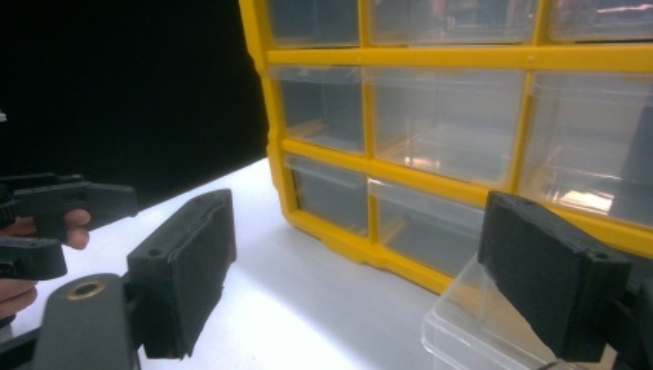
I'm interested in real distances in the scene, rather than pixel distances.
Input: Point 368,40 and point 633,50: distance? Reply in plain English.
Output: The straight-line distance between point 368,40 and point 633,50 is 16.0cm.
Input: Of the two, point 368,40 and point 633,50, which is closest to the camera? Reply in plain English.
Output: Between point 368,40 and point 633,50, the one that comes first in depth is point 633,50.
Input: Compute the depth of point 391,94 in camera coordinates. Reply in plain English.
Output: Measured from the camera, point 391,94 is 26.6cm away.
